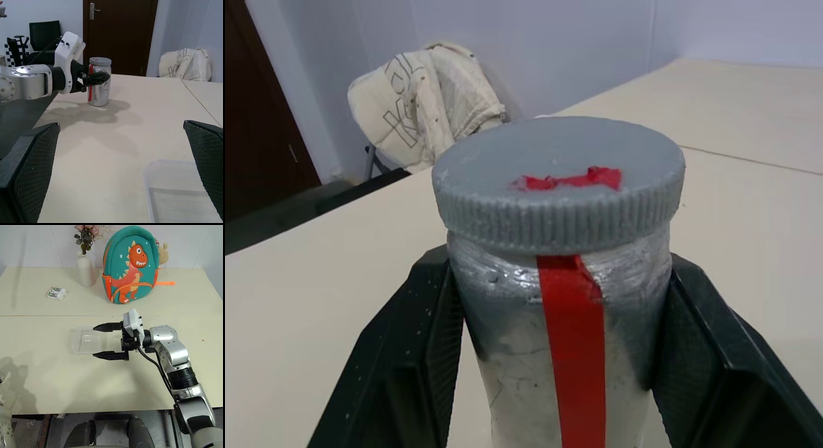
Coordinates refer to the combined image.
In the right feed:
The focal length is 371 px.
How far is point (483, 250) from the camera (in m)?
0.063
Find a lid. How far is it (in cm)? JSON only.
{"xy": [559, 183], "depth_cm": 6.1}
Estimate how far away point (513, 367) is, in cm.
7.1
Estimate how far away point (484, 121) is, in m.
0.908
